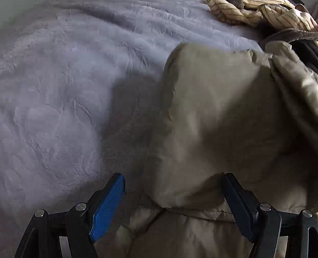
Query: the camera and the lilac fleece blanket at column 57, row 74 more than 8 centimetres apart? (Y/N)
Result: Y
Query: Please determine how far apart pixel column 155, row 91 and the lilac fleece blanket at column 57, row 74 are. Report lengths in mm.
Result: 153 millimetres
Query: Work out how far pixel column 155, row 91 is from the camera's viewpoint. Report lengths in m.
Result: 0.187 metres
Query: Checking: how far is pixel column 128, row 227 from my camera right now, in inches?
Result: 4.5 inches
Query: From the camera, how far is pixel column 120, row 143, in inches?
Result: 6.0 inches
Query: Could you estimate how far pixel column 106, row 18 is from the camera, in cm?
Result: 28.3 centimetres
